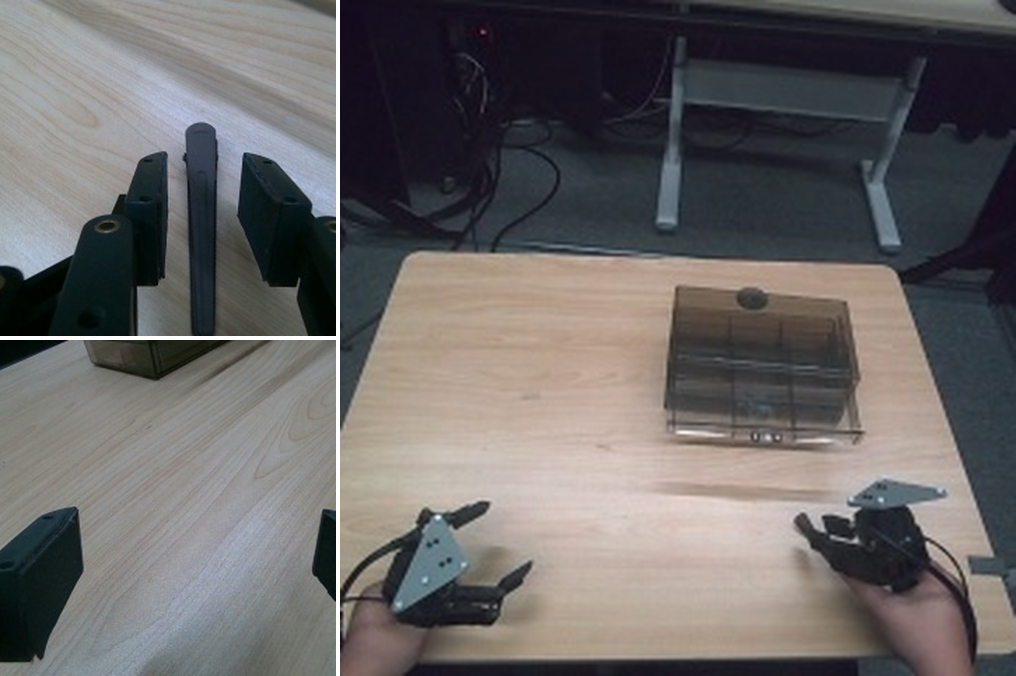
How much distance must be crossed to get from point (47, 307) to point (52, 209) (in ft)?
0.25

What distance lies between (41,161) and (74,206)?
1.13 inches

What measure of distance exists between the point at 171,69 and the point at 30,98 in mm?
73

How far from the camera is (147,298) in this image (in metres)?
0.11

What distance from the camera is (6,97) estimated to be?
159 mm

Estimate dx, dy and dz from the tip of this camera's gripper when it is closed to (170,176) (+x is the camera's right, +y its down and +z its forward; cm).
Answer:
(-1.2, -0.3, 1.6)

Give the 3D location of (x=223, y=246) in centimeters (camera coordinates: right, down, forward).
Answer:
(2.1, 3.0, 11.5)

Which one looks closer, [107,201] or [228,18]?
[107,201]

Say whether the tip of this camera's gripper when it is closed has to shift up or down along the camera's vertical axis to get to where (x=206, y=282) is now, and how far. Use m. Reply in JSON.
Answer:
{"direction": "down", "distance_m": 0.034}

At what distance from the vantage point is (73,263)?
5.8cm

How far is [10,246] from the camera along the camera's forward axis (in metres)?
0.13

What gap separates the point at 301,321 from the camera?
10.2 cm

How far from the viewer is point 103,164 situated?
0.447 ft

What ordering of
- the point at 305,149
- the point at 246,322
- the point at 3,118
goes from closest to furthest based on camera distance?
the point at 246,322 → the point at 305,149 → the point at 3,118

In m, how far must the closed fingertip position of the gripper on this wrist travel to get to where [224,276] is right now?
0.03

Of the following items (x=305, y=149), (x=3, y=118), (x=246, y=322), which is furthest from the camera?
(x=3, y=118)

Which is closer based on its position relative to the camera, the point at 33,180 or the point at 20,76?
the point at 33,180

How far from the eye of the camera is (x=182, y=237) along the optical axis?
0.12 metres

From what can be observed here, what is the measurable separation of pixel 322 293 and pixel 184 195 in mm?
71

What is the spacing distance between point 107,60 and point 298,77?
0.313ft

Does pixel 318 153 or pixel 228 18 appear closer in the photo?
pixel 318 153

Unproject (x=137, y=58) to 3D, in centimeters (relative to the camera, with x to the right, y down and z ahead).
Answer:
(-1.5, -5.7, 15.7)

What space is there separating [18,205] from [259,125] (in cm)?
11.0

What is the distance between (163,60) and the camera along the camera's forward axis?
15.4cm

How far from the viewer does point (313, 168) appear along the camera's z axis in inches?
4.76

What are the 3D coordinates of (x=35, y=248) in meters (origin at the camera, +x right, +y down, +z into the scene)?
(-0.054, 0.033, 0.125)

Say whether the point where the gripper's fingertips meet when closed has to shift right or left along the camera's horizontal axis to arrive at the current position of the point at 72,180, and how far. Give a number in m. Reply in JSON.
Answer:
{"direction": "left", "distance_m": 0.055}
